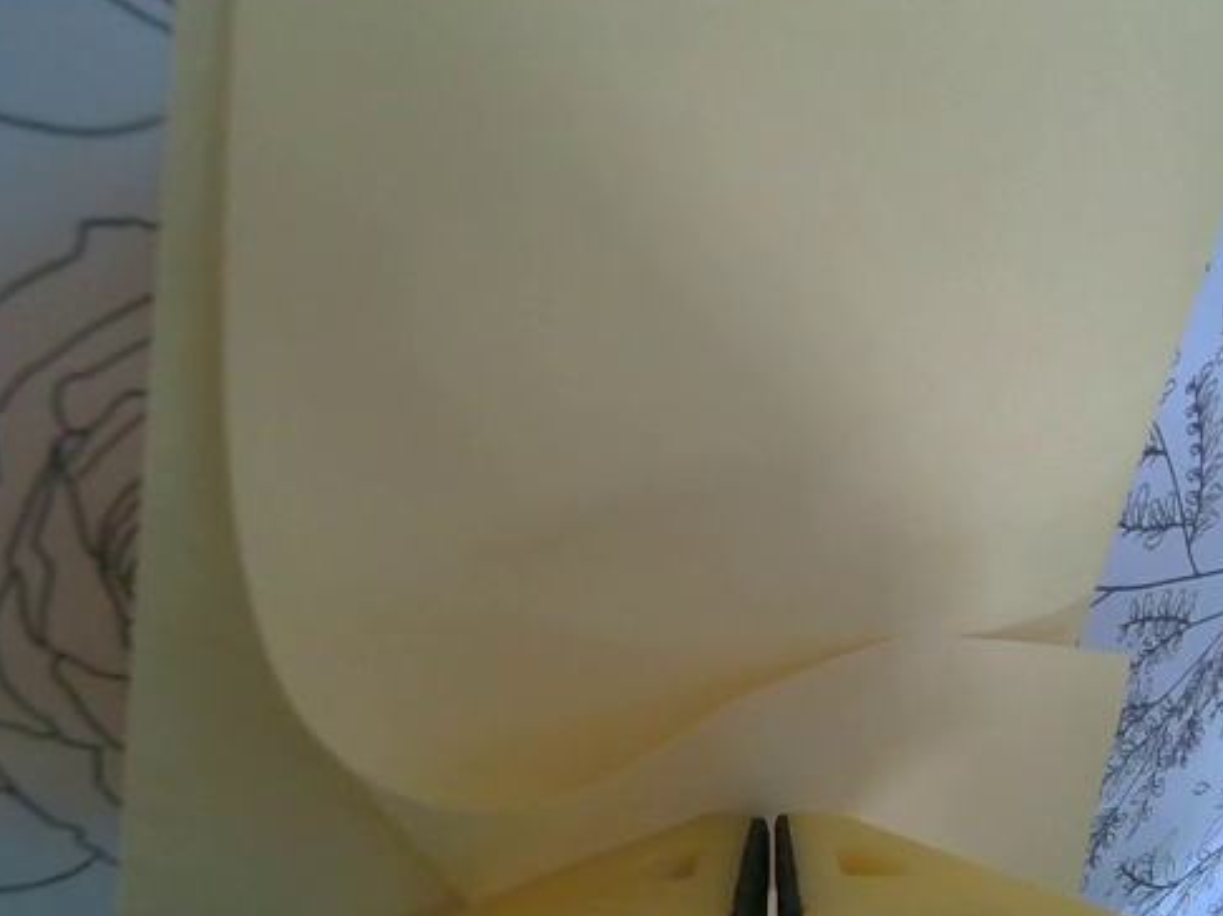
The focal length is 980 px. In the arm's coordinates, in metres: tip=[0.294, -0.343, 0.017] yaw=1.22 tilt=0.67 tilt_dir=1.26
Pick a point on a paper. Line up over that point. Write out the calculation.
Paper: at (715, 255)
Where the gripper would land: (757, 844)
Gap right in the picture ≈ -0.004 m
Gap up in the picture ≈ 0.056 m
Picture right, in the arm's axes = (cos(yaw), sin(yaw)) = (cos(1.22), sin(1.22)) = (0.344, 0.939)
Picture up, in the arm's axes = (-sin(yaw), cos(yaw)) = (-0.939, 0.344)
Move = gap right × picture right + gap up × picture up = -0.004 × (0.344, 0.939) + 0.056 × (-0.939, 0.344) = (-0.054, 0.016) m
Goal = tip + move = (0.294, -0.343) + (-0.054, 0.016) = (0.240, -0.327) m
Length of the move = √((-0.054)² + 0.016²) = 0.056 m
Lined up to begin with (within 0.02 m)? 0.056 ≥ 0.02, so no
